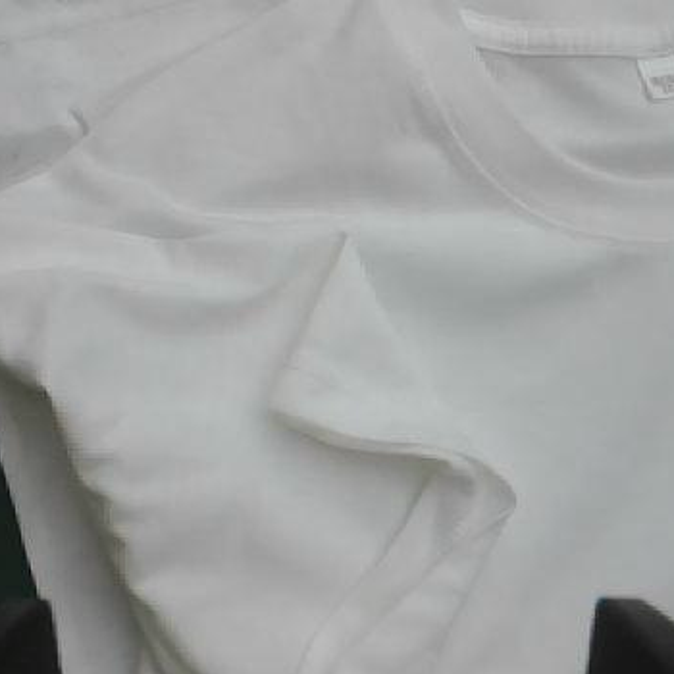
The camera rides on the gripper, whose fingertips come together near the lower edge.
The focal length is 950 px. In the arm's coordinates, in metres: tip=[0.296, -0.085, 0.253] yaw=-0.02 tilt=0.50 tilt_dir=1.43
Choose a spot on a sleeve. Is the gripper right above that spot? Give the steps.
Sleeve: pixel (301, 515)
Going straight down, the gripper lands at: (290, 591)
Error right in the image ≈ 0.004 m
Error up in the image ≈ 0.023 m
Image right, in the arm's axes = (cos(yaw), sin(yaw)) = (cos(-0.02), sin(-0.02)) = (1.000, -0.020)
Image up, in the arm's axes = (-sin(yaw), cos(yaw)) = (0.020, 1.000)
Move = error right × image right + error up × image up = 0.004 × (1.000, -0.020) + 0.023 × (0.020, 1.000) = (0.004, 0.023) m
New position = tip + move = (0.296, -0.085) + (0.004, 0.023) = (0.300, -0.062) m
Distance to move = √(0.004² + 0.023²) = 0.023 m
Lined up (within 0.02 m)? 0.023 ≥ 0.02, so no
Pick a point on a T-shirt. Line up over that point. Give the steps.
T-shirt: pixel (438, 328)
Going straight down, the gripper lands at: (290, 591)
Error right in the image ≈ 0.050 m
Error up in the image ≈ 0.083 m
Image right, in the arm's axes = (cos(yaw), sin(yaw)) = (cos(-0.02), sin(-0.02)) = (1.000, -0.020)
Image up, in the arm's axes = (-sin(yaw), cos(yaw)) = (0.020, 1.000)
Move = error right × image right + error up × image up = 0.050 × (1.000, -0.020) + 0.083 × (0.020, 1.000) = (0.052, 0.082) m
New position = tip + move = (0.296, -0.085) + (0.052, 0.082) = (0.348, -0.003) m
Distance to move = √(0.052² + 0.082²) = 0.097 m
Lined up already (within 0.02 m)? 0.097 ≥ 0.02, so no
